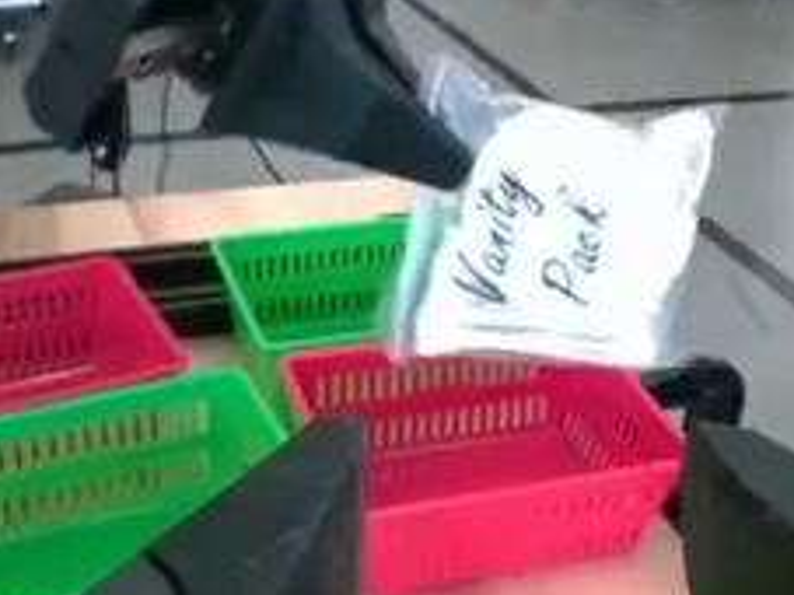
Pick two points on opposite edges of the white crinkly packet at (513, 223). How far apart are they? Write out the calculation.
Real size ≈ 8.5 cm
Edges: (416, 204), (687, 257)
Size in pixels = √((687 − 416)² + (257 − 204)²) = 276 px
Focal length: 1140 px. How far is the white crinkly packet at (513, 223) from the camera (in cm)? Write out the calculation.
Distance = focal length × real size / size in pixels = 1140 × 8.5 / 276 = 35.1 cm
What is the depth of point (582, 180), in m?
0.334
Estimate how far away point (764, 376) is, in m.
2.346
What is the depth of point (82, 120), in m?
0.289
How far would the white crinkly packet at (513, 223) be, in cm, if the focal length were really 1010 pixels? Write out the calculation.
Distance = focal length × real size / size in pixels = 1010 × 8.5 / 276 = 31.1 cm
